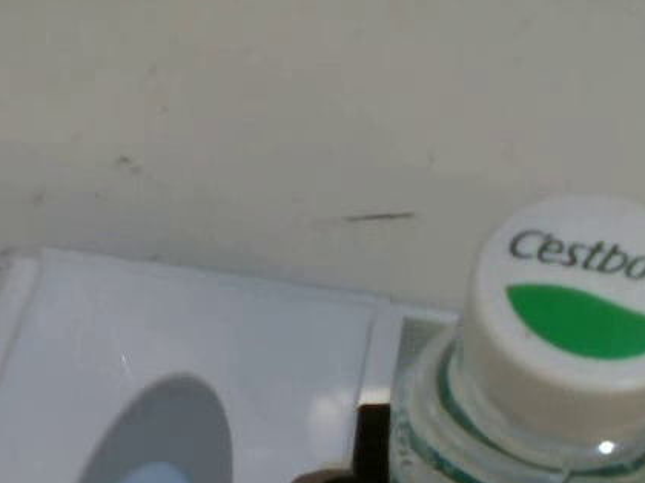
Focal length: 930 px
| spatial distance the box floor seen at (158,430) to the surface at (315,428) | 6 centimetres. |
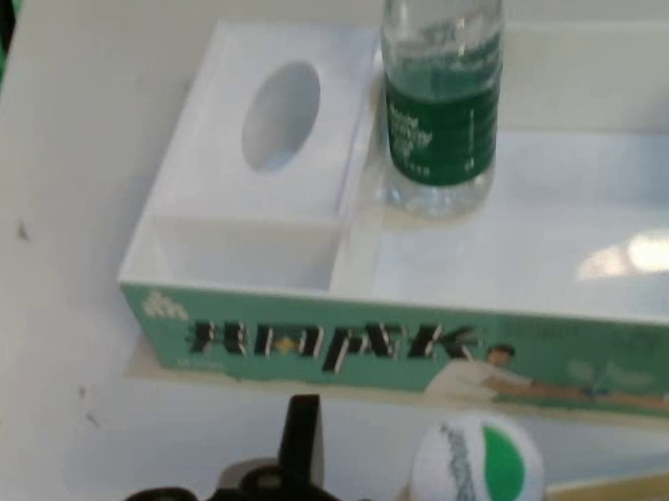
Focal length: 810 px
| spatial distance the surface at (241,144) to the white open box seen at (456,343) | 16 centimetres. |
